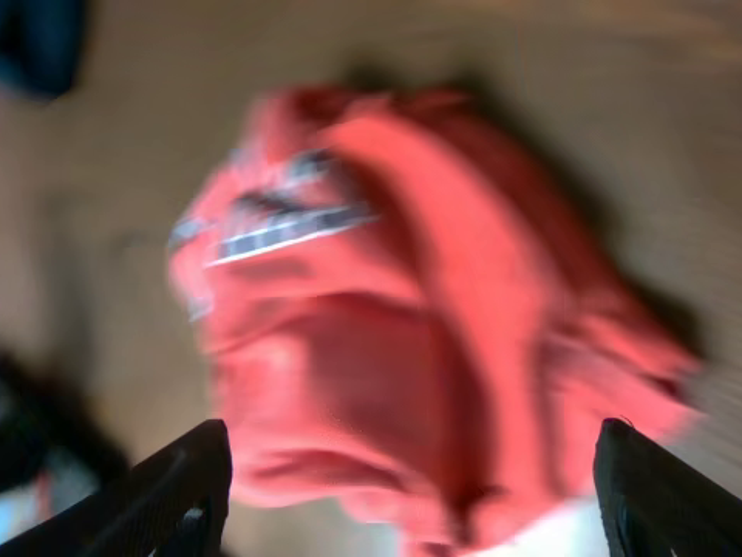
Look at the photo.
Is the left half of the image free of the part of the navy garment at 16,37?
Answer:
no
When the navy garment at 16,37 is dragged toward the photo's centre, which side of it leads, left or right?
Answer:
right
